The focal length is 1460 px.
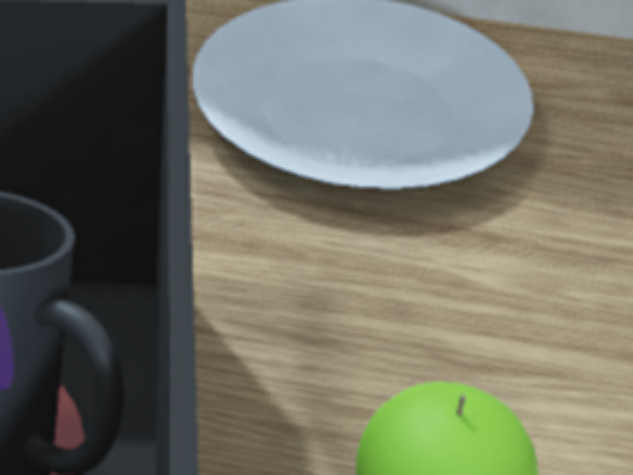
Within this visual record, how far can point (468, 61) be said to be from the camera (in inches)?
35.91

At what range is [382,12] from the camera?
94.0cm

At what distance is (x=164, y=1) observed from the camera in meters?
0.640

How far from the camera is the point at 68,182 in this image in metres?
0.698

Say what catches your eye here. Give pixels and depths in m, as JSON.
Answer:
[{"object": "plate", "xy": [361, 91], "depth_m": 0.896}]
